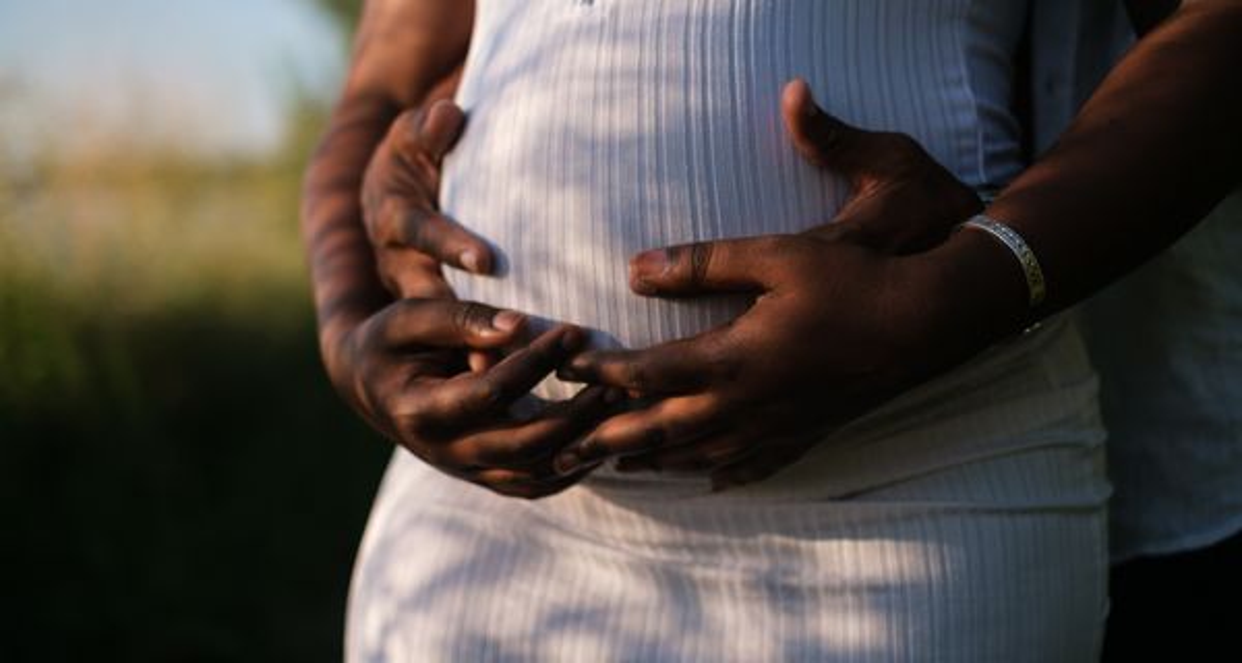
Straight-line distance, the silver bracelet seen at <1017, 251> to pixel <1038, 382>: 126 mm.
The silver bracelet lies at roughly 980 mm from the camera.
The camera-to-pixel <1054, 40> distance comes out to 1135 mm.
